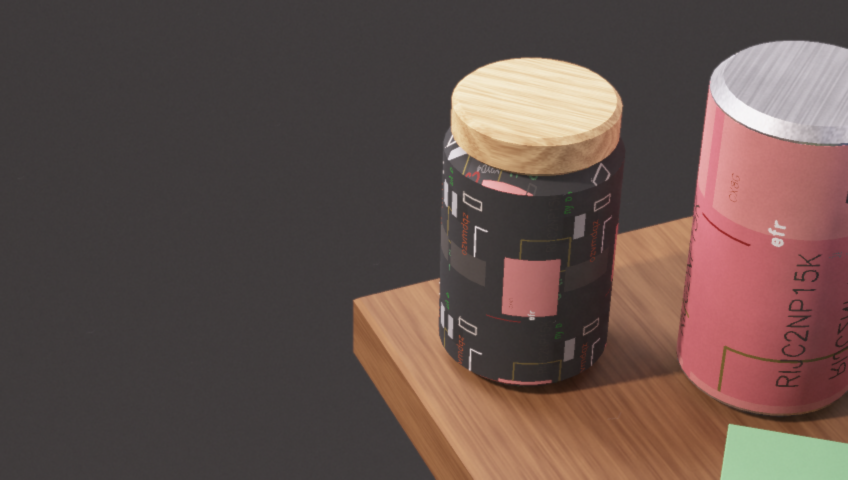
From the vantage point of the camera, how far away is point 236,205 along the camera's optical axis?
6.224 feet

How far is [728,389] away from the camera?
2.036 ft

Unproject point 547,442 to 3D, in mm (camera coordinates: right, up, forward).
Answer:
(44, -72, 612)

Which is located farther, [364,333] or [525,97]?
[364,333]

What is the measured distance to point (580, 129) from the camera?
58.0cm

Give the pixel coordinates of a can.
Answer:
(771,234)

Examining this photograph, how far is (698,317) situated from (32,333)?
1.19 m

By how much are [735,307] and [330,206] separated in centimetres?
131.6

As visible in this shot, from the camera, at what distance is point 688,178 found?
1.96 metres

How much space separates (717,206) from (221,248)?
4.196ft

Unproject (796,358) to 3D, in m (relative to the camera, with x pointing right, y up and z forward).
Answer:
(0.130, -0.041, 0.605)

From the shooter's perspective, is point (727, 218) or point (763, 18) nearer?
point (727, 218)

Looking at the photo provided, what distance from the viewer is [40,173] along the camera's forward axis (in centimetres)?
194.4

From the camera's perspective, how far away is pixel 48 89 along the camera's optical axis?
209.9 cm

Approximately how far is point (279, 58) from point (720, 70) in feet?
5.31

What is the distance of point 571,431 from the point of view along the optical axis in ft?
2.02

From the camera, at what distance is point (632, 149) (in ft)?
6.59
